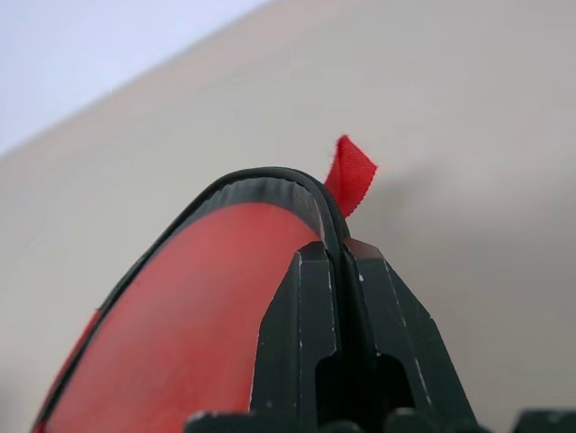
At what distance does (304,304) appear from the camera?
0.222 feet

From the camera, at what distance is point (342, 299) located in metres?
0.076

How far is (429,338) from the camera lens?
63mm

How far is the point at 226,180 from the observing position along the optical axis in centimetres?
17.4

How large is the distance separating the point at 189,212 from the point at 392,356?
5.71 inches

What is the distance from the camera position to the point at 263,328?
0.065 metres

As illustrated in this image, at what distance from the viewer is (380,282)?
0.072m

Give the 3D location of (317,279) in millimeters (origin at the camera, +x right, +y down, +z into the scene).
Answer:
(6, 12, 73)

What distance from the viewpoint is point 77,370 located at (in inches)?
7.36

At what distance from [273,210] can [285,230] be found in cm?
1.3

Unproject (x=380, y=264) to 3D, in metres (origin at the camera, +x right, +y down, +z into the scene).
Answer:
(0.019, 0.010, 0.076)

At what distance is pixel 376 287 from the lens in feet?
0.231

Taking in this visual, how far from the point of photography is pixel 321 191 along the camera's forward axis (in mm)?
108

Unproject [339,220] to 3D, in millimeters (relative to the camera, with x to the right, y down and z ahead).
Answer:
(14, 1, 97)

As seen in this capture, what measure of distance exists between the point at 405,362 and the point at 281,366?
2.0 cm

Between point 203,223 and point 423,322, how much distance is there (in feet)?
0.389
